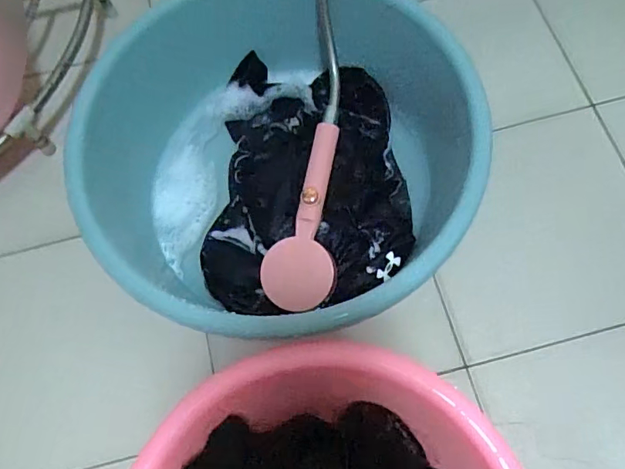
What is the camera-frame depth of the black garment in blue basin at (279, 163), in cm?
66.7
